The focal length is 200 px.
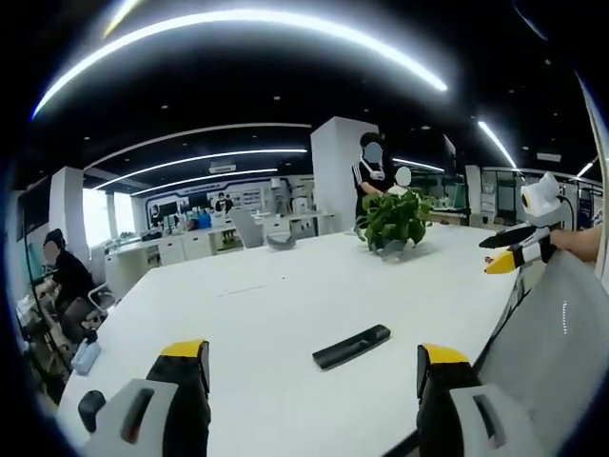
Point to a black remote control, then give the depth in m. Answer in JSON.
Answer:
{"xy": [352, 346], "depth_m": 0.312}

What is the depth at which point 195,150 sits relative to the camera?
11.344 feet

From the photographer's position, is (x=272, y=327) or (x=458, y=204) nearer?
(x=272, y=327)

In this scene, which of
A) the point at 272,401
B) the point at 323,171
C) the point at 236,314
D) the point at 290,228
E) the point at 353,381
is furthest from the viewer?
the point at 323,171

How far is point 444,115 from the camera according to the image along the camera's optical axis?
7.615ft

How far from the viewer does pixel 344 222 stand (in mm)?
3231

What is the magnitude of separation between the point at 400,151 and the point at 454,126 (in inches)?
51.17

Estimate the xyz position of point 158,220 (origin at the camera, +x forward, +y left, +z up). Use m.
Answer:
(4.051, 4.089, 0.664)

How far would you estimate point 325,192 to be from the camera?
11.545 feet

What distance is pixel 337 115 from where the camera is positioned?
2.965 metres

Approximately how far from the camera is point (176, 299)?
0.540 meters

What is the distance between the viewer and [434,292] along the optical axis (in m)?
0.465

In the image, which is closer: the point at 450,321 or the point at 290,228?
the point at 450,321

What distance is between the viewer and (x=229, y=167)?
418.5 cm

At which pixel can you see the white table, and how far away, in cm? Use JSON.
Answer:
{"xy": [266, 286], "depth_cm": 63.5}

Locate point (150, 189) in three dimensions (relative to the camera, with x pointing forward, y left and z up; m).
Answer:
(4.041, 4.568, 1.555)

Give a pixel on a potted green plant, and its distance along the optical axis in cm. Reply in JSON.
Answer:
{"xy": [395, 221], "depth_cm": 80.6}

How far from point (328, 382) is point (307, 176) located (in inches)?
190.45

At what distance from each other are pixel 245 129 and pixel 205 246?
245.9cm

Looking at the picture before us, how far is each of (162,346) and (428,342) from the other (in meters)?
0.552
